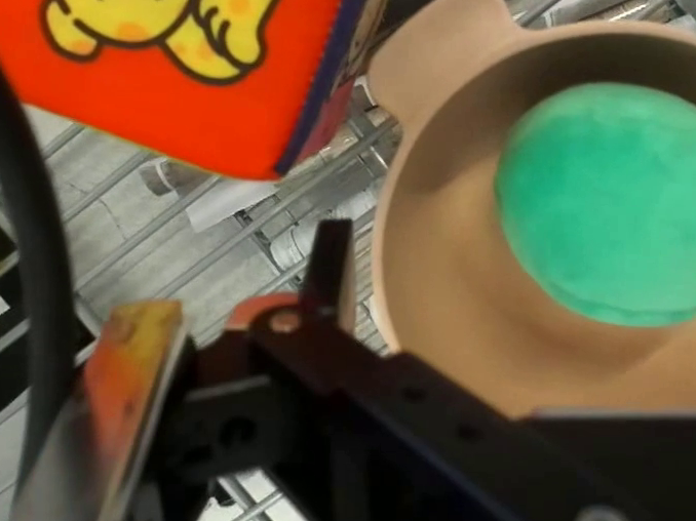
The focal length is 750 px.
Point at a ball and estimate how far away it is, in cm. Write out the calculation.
Position in the image: (627, 183)
Edge pixels: (597, 319), (662, 91)
Size in pixels = sqrt((662 - 597)**2 + (319 - 91)**2) = 237 px
True size ~ 5.9 cm
Depth = focal length * true size / size in pixels = 750 * 5.9 / 237 = 18.7 cm
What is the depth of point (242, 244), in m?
0.98
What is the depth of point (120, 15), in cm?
15.8
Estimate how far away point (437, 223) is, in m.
0.23
